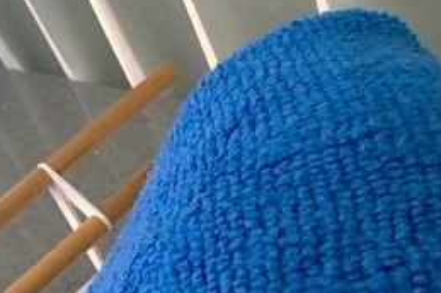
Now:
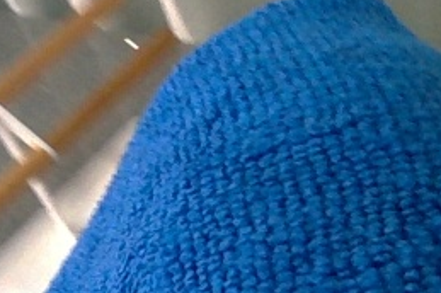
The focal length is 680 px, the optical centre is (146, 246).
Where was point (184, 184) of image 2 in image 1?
moved
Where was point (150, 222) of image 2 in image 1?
moved
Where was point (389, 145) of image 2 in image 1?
moved
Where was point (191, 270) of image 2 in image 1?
moved
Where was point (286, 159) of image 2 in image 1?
moved
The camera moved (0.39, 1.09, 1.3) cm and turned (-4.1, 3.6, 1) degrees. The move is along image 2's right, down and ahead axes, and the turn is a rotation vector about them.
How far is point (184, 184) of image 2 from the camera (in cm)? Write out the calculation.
Match in image 1: it moved, so can't triangulate
Depth ~ 8.2 cm
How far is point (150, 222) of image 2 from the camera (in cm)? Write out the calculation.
Match in image 1: it moved, so can't triangulate
Depth ~ 8.5 cm
